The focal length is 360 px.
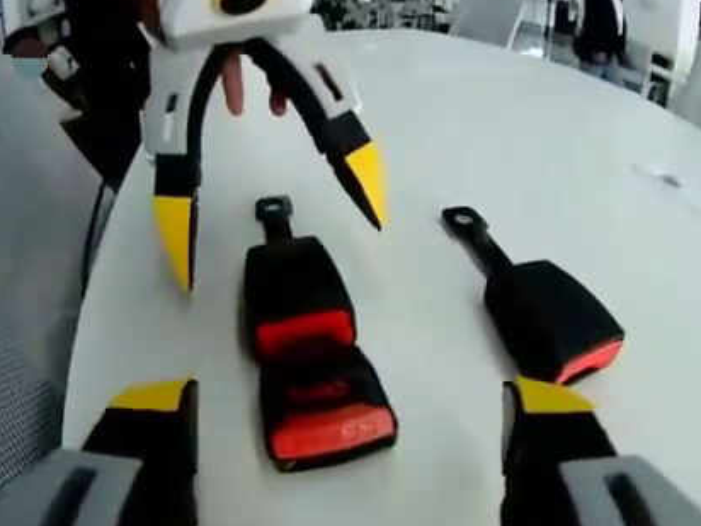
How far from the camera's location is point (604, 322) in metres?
0.140

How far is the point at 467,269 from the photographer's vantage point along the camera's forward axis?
217 mm

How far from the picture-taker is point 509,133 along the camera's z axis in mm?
396

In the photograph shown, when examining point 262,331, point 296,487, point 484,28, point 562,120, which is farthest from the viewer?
point 484,28

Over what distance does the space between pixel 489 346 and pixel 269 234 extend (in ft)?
0.510

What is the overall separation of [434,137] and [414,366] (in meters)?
0.294

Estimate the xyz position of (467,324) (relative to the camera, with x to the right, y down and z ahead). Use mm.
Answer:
(63, 34, 185)

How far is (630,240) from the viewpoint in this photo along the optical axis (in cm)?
23.2

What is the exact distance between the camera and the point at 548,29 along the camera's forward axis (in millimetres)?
4348

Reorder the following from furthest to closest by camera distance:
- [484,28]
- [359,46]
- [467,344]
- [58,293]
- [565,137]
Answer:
[484,28], [359,46], [565,137], [58,293], [467,344]

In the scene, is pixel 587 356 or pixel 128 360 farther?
pixel 128 360

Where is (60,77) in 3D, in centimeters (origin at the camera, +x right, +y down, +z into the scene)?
(-85.5, -52.1, 68.8)

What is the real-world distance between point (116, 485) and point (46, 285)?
0.723 feet

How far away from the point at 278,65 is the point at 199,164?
69 mm

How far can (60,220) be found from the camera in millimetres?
227

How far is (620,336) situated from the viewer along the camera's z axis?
0.438 feet

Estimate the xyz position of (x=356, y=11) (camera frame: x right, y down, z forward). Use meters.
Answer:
(0.142, -4.157, 4.906)

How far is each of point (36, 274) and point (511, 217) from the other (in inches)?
14.12

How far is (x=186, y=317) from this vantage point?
189mm

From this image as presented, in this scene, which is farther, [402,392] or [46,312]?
[46,312]

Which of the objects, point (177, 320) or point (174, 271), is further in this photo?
point (174, 271)

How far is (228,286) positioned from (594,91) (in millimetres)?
907

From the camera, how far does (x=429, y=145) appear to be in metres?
0.362
